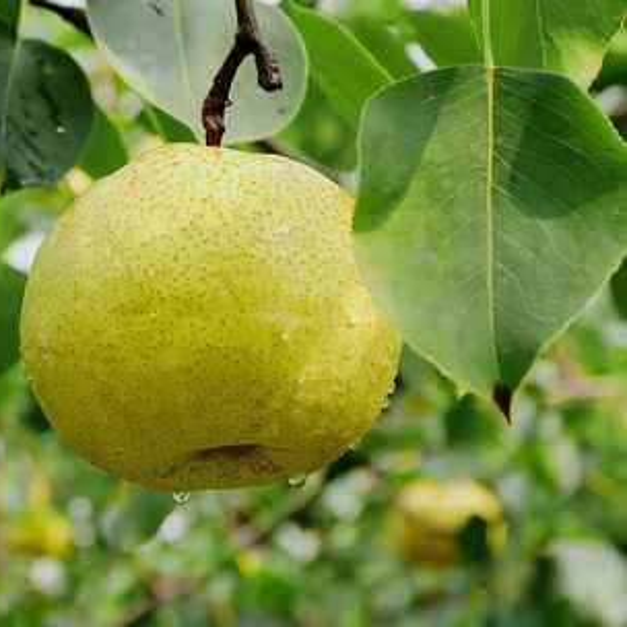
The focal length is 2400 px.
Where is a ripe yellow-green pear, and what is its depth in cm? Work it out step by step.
Pixel: (207, 322)
Edge pixels: (29, 289), (397, 359)
Apparent size = √((397 - 29)² + (359 - 289)²) = 375 px
Actual size ≈ 9.1 cm
Depth = focal length · actual size / apparent size = 2400 · 9.1 / 375 = 58.2 cm
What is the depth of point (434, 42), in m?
0.779
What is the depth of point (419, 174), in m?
0.557
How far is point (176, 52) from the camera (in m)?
0.655
